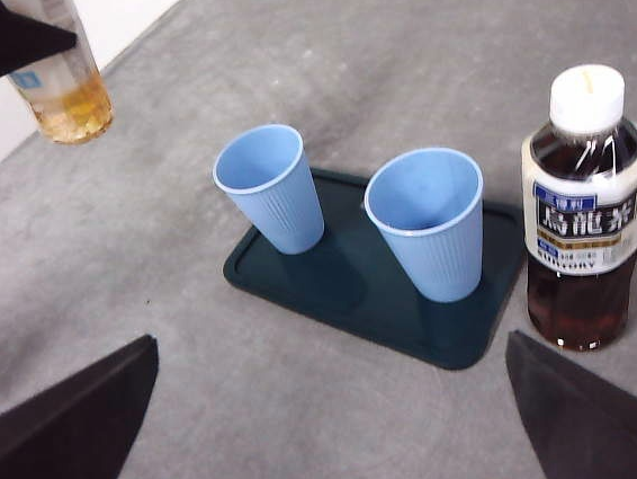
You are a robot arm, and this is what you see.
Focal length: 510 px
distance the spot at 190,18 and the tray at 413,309 I get 75.5 centimetres.
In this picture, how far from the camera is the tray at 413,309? Depth: 41.8 centimetres.
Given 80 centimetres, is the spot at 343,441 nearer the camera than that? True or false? True
